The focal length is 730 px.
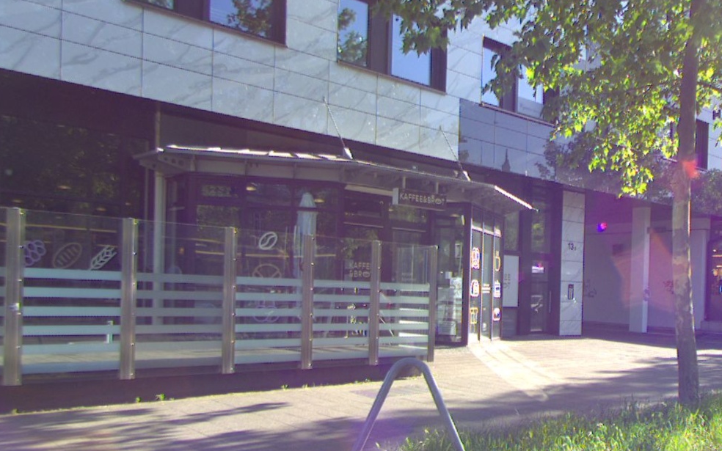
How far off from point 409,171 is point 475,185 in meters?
2.02

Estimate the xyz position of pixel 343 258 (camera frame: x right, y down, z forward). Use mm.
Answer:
(-348, 715, 16559)

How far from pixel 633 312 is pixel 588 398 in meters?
16.0

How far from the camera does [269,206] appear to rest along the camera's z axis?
1374 cm

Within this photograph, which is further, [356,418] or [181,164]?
[181,164]

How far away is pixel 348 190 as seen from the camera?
15017mm

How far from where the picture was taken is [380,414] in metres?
8.00

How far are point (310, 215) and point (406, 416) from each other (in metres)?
6.41

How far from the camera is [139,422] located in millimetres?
7475

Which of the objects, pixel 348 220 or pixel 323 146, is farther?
pixel 323 146

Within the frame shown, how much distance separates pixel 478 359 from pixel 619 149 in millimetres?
4763

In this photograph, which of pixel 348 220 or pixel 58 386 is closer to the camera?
pixel 58 386

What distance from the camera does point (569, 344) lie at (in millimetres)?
17033

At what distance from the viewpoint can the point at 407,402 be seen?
352 inches

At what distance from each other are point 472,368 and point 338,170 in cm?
439

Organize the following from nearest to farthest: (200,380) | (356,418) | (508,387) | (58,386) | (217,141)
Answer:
(356,418) < (58,386) < (200,380) < (508,387) < (217,141)

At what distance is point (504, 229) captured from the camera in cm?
2093

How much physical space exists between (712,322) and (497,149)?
1360 centimetres

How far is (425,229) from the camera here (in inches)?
634

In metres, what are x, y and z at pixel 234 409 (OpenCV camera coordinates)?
(-1.40, 1.99, 8.27)

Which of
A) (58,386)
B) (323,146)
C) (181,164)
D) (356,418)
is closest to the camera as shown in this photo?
(356,418)

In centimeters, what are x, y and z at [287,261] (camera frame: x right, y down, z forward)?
(-132, 64, 1370)

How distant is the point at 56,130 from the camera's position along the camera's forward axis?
1422 centimetres
